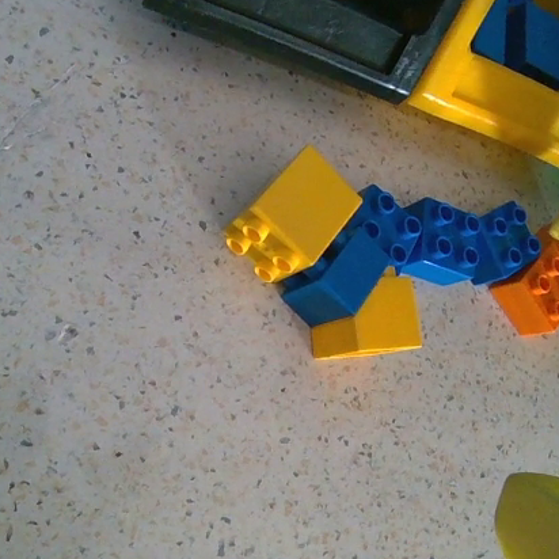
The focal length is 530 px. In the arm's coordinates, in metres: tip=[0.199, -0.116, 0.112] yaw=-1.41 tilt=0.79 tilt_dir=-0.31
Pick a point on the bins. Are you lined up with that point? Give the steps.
Bins: at (267, 27)
Spot straight below the gripper: (111, 459)
Gap right in the picture ~ 0.045 m
Gap up in the picture ~ 0.163 m
Picture right, in the arm's axes = (cos(yaw), sin(yaw)) = (cos(-1.41), sin(-1.41)) = (0.160, -0.987)
Picture up, in the arm's axes = (-sin(yaw), cos(yaw)) = (0.987, 0.160)
Move = gap right * picture right + gap up * picture up = 0.045 * (0.160, -0.987) + 0.163 * (0.987, 0.160) = (0.168, -0.018) m
Target = tip + move = (0.199, -0.116) + (0.168, -0.018) = (0.367, -0.134) m
Distance to move = sqrt(0.168**2 + (-0.018)**2) = 0.169 m
Lined up (within 0.02 m)? 0.169 >= 0.02, so no
